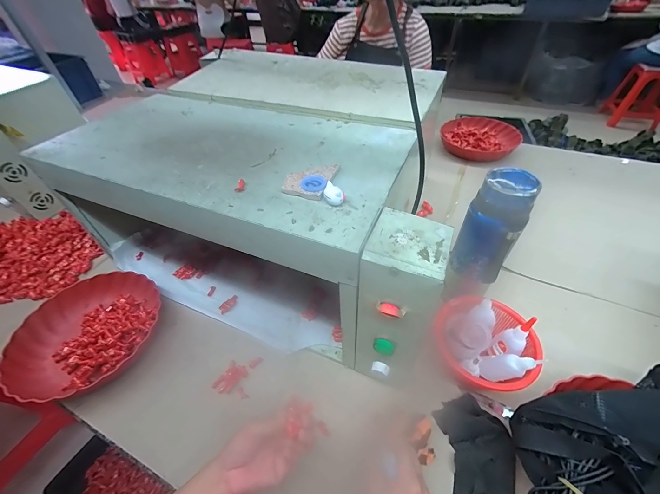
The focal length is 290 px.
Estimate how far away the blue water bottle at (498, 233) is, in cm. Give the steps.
Endpoints: (513, 168), (447, 300)
True span ≈ 23.7 cm
Span in pixels = √((513 - 447)² + (300 - 168)²) = 148 px
Depth = focal length · true span / span in pixels = 290 · 23.7 / 148 = 46.4 cm
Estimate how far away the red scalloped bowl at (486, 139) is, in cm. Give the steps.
Endpoints: (439, 134), (522, 139)
True span ≈ 28.2 cm
Span in pixels = √((522 - 439)² + (139 - 134)²) = 83 px
Depth = focal length · true span / span in pixels = 290 · 28.2 / 83 = 98.5 cm
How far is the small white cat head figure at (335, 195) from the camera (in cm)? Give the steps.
Endpoints: (324, 188), (343, 202)
True span ≈ 2.7 cm
Span in pixels = √((343 - 324)² + (202 - 188)²) = 24 px
Depth = focal length · true span / span in pixels = 290 · 2.7 / 24 = 32.6 cm
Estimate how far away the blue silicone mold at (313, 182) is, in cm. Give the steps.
Endpoints: (300, 183), (326, 183)
True span ≈ 3.3 cm
Span in pixels = 326 - 300 = 26 px
Depth = focal length · true span / span in pixels = 290 · 3.3 / 26 = 36.8 cm
